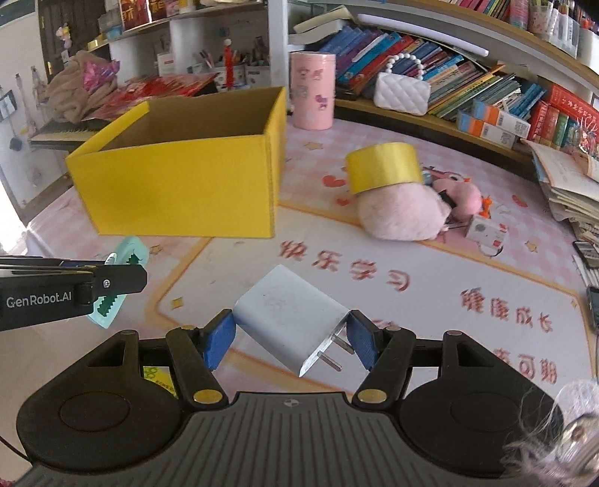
Q: For my depth test, please say which of the spot at pixel column 87, row 337 and the spot at pixel column 451, row 139 is the farther object.
A: The spot at pixel column 451, row 139 is more distant.
Q: What's the distance from my viewpoint to the spot at pixel column 469, row 237 (meters)?
A: Roughly 0.304 meters from the viewpoint.
Q: Can you tell me which is farther away, the spot at pixel column 357, row 261 or the spot at pixel column 94, row 58?
A: It's the spot at pixel column 94, row 58.
Q: Estimate depth: the spot at pixel column 291, row 280. Give it in meters.
A: Looks like 0.144 meters.
